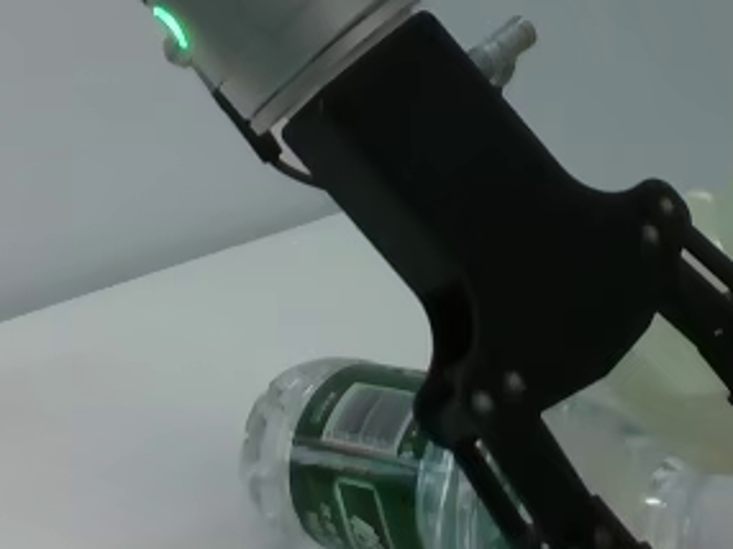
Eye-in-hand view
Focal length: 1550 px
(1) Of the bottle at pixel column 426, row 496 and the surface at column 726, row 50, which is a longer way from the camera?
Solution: The surface at column 726, row 50
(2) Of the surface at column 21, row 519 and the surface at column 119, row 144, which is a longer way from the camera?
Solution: The surface at column 119, row 144
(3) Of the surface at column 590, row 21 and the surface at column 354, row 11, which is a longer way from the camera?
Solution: The surface at column 590, row 21
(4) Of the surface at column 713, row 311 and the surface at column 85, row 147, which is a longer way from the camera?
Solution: The surface at column 85, row 147
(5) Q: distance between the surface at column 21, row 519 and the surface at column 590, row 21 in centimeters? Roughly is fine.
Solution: 38 centimetres
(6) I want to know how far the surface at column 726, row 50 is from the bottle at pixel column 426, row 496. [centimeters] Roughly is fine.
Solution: 35 centimetres
